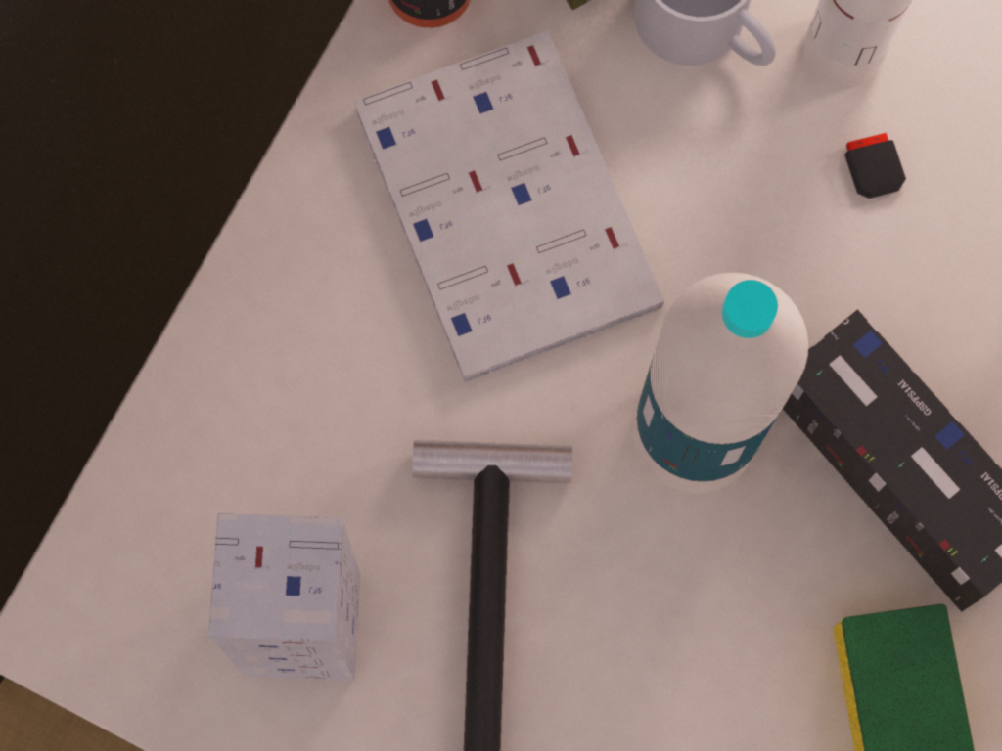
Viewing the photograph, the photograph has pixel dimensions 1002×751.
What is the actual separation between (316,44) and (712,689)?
0.91 metres

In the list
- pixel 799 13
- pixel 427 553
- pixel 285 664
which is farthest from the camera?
pixel 799 13

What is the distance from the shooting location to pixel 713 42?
1.50 meters

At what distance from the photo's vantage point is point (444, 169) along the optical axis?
149.6 cm

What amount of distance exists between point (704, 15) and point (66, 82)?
0.47 m

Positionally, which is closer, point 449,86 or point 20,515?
point 449,86

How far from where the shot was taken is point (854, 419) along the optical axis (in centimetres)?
139.8

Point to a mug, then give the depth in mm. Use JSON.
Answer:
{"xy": [701, 32], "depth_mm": 1480}

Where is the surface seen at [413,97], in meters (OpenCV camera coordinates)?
(-0.064, -0.202, 1.510)

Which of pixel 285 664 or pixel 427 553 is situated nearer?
pixel 285 664

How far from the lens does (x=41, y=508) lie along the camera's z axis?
6.318 ft

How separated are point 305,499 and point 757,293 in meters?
0.42

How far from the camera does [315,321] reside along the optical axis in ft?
4.86

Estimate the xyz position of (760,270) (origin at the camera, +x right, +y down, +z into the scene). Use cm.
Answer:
(18.7, -7.6, 149.6)

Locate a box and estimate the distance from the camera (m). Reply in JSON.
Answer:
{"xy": [904, 457], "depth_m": 1.392}

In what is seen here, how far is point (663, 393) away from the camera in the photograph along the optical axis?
1276 mm

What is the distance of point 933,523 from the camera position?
138.1 cm

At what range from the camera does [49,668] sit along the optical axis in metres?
1.42

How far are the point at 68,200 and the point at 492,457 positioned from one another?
1.379 feet
